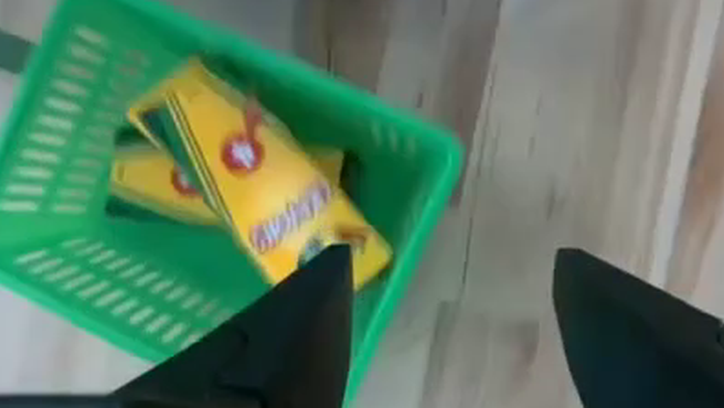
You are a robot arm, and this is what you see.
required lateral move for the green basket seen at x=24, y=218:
left
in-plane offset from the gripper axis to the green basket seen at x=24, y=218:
left by 0.156m, then down by 0.037m
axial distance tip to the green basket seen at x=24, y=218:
0.113m
